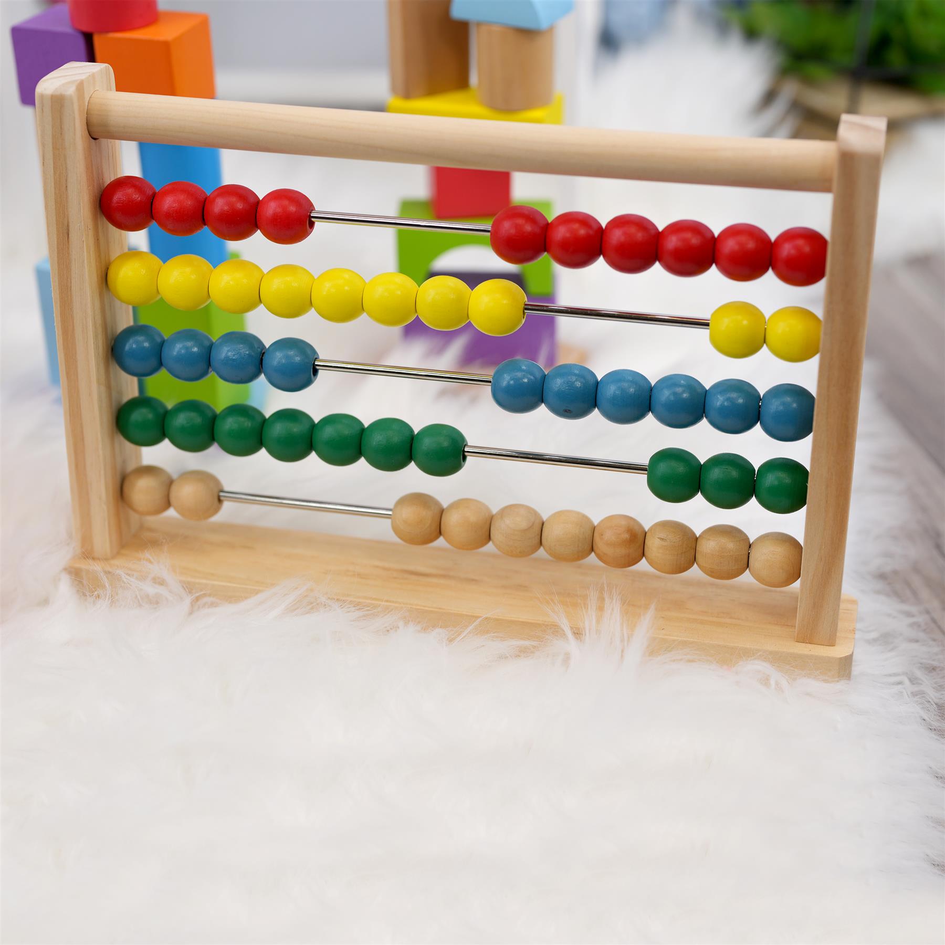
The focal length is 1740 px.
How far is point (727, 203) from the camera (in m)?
0.798
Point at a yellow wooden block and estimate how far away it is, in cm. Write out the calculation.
Position in the image: (474, 108)
Opposite edges: (387, 102), (563, 113)
Span in pixels = √((563 - 387)² + (113 - 102)²) = 176 px
Physical span ≈ 6.4 cm
Distance = focal length × physical span / span in pixels = 1740 × 6.4 / 176 = 63.3 cm
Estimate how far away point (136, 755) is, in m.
0.486
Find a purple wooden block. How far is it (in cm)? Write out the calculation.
Position in the image: (491, 345)
Opposite edges: (411, 322), (553, 337)
Span in pixels = √((553 - 411)² + (337 - 322)²) = 143 px
Physical span ≈ 5.4 cm
Distance = focal length × physical span / span in pixels = 1740 × 5.4 / 143 = 65.7 cm
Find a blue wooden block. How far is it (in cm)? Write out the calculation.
Position in the image: (195, 173)
Opposite edges: (175, 145), (195, 255)
Span in pixels = √((195 - 175)² + (255 - 145)²) = 112 px
Physical span ≈ 3.9 cm
Distance = focal length × physical span / span in pixels = 1740 × 3.9 / 112 = 60.6 cm
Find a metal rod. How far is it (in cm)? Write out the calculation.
Position in the image: (554, 459)
Opposite edges: (463, 450), (644, 469)
Span in pixels = √((644 - 463)² + (469 - 450)²) = 182 px
Physical span ≈ 5.5 cm
Distance = focal length × physical span / span in pixels = 1740 × 5.5 / 182 = 52.6 cm
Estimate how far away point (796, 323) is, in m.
0.484
